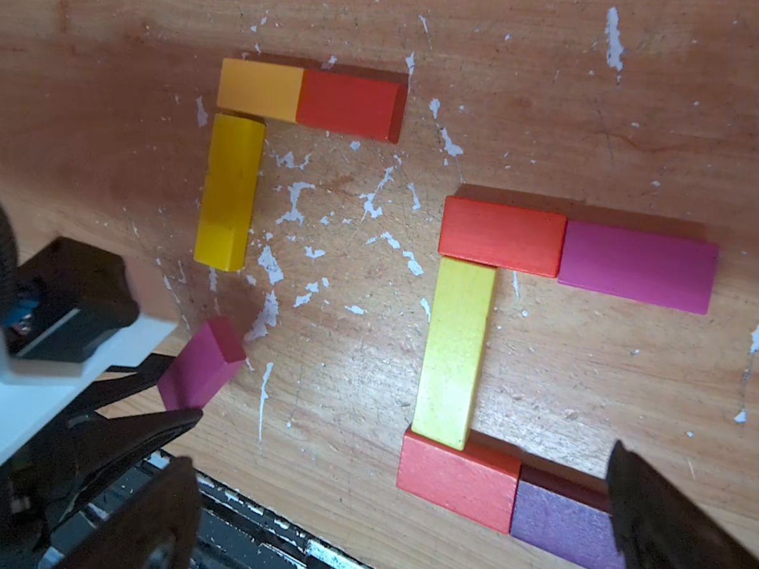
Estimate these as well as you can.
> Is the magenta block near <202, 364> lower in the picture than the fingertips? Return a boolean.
False
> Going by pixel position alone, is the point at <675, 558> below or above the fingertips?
Below
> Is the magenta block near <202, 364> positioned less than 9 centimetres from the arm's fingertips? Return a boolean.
False
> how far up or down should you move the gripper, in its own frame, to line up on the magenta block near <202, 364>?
9.5 centimetres down
